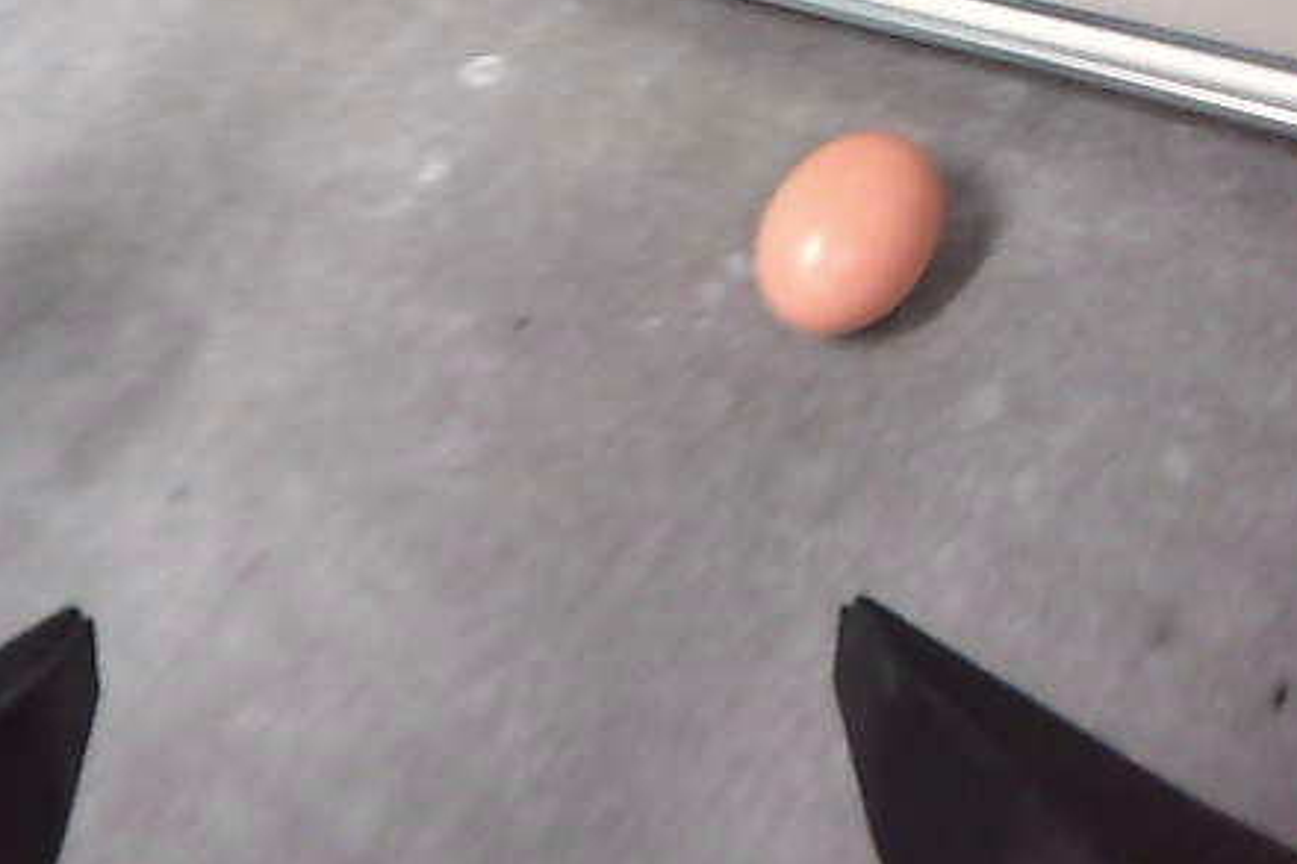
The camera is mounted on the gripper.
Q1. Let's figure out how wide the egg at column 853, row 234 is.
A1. 4.5 cm

